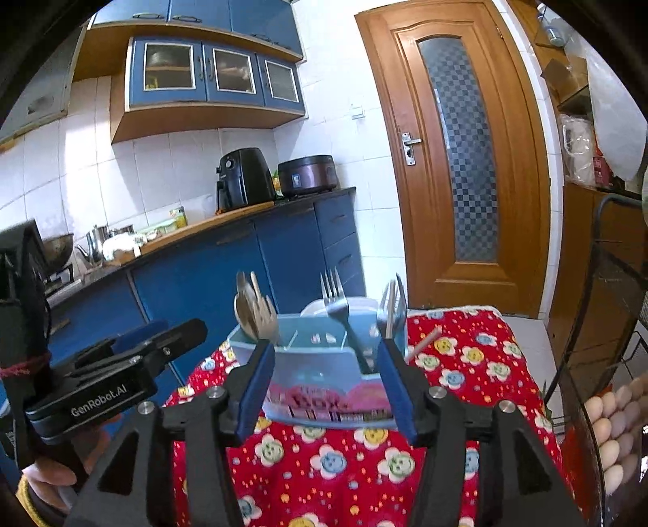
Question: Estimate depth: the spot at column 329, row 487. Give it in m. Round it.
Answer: approx. 0.19 m

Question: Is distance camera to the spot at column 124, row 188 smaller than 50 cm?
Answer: nope

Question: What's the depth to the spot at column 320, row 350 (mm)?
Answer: approx. 219 mm

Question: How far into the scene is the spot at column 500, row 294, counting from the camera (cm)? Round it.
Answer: approx. 116 cm

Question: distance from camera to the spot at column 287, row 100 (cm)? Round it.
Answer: approx. 116 cm

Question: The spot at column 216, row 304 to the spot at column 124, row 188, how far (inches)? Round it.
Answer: approx. 29 in

